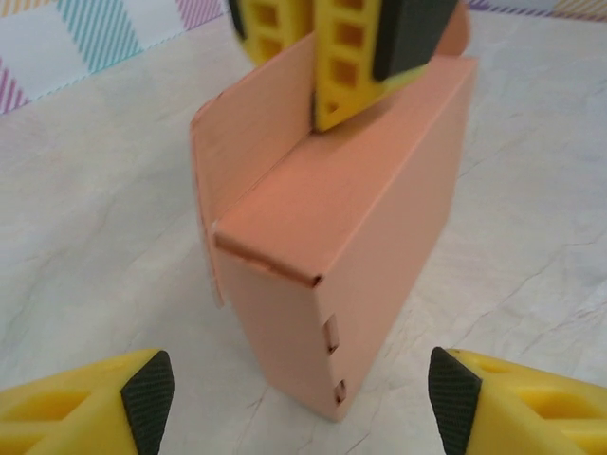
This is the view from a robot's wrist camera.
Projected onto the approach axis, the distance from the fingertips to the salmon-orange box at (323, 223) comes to 1.1 in.
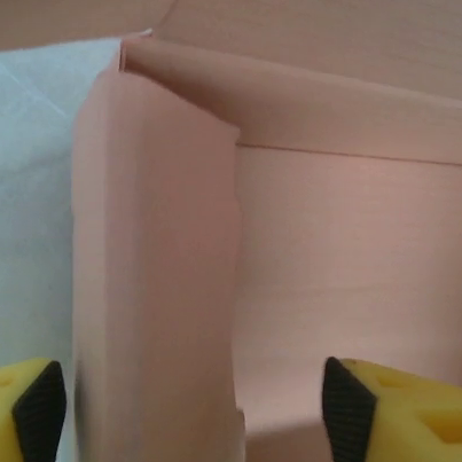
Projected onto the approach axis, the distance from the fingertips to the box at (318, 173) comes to 2.4 in.
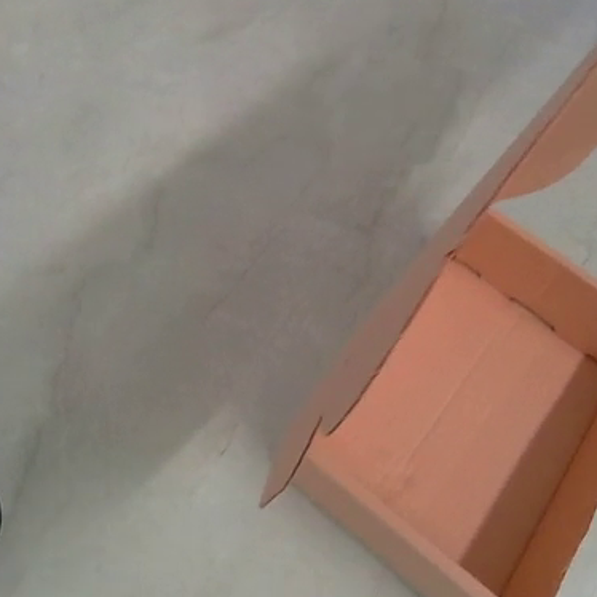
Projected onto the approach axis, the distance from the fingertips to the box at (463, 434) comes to 5.9 in.
